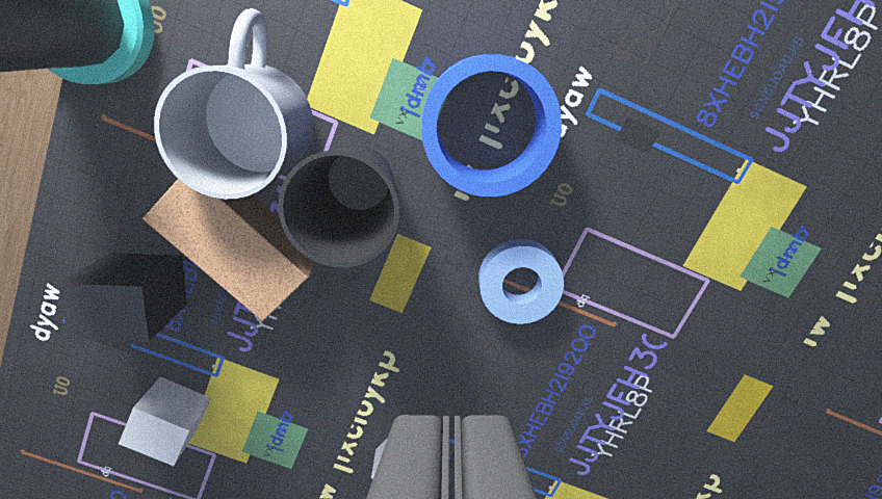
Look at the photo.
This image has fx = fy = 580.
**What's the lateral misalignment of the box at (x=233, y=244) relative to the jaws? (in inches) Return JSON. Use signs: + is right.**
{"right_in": -6.3}

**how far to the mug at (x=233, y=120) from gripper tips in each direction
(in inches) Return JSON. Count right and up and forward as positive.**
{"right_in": -6.5, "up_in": 0.1, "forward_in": 14.8}

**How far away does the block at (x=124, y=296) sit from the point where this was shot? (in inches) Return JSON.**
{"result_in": 16.5}

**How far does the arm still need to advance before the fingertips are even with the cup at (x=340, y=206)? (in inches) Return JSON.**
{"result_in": 14.6}

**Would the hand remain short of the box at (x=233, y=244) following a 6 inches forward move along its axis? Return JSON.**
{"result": true}

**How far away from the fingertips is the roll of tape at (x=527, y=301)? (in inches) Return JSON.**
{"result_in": 15.5}

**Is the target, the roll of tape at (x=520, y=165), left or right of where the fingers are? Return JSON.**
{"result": "right"}

